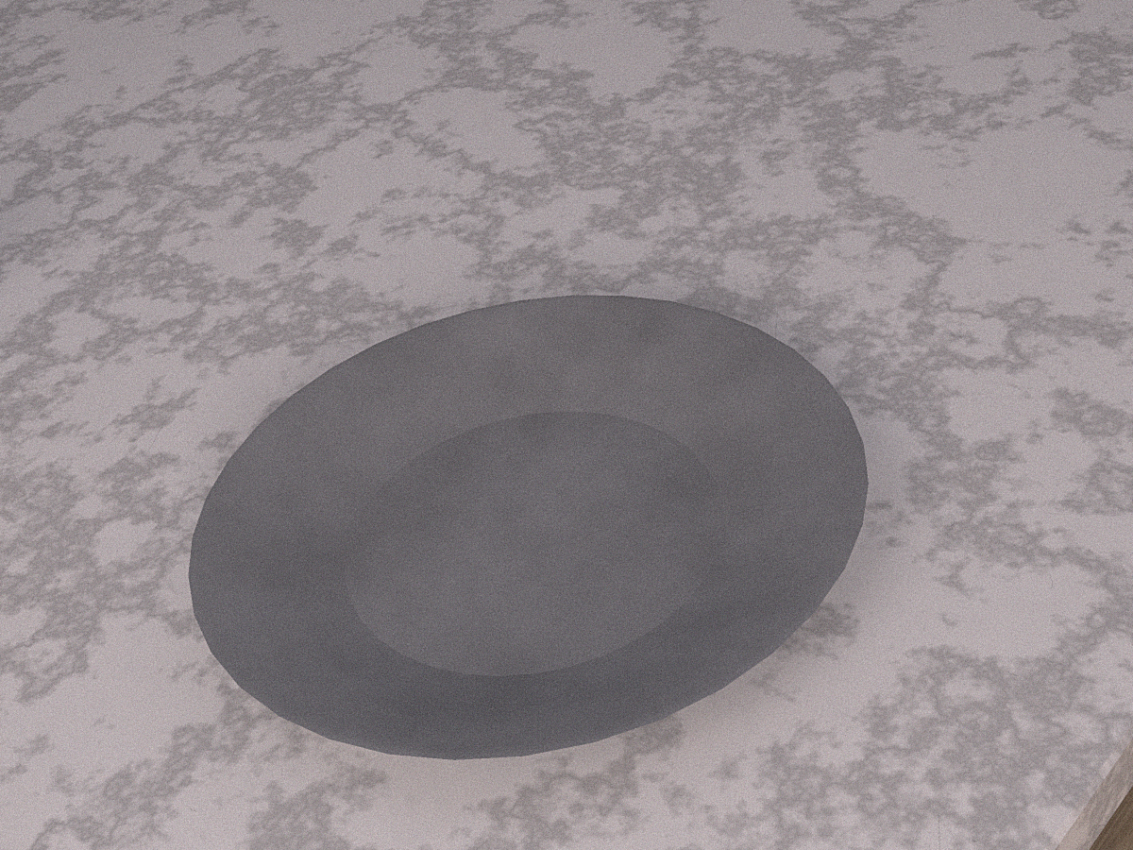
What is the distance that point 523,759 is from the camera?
1.699ft

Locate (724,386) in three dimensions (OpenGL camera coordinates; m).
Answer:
(0.062, 0.015, -0.630)

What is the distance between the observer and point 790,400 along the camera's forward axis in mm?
608

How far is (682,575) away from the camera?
566 millimetres

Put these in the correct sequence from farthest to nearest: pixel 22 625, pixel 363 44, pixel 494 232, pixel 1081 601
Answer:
1. pixel 363 44
2. pixel 494 232
3. pixel 22 625
4. pixel 1081 601

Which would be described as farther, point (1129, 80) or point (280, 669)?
point (1129, 80)

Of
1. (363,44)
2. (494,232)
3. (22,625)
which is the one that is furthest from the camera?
(363,44)

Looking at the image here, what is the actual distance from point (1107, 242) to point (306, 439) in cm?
34.8

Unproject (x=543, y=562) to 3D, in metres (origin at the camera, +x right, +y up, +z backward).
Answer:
(-0.008, -0.050, -0.583)

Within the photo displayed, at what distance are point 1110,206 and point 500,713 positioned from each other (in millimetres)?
374

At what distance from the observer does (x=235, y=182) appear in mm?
857

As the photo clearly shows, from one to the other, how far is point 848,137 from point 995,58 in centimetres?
10.3

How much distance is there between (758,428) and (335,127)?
38.0 centimetres

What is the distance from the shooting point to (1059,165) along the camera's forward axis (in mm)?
741

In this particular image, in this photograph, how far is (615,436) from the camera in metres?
0.632

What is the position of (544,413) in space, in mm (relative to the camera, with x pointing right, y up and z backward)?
(-9, 5, -651)

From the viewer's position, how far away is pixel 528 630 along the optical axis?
21.93 inches

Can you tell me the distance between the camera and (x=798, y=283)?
2.299ft

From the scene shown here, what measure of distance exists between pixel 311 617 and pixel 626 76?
421 mm

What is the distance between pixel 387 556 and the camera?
23.57 inches

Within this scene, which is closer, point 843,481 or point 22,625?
point 843,481

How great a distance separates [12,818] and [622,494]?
0.787 feet

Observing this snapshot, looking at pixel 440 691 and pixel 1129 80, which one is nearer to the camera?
pixel 440 691
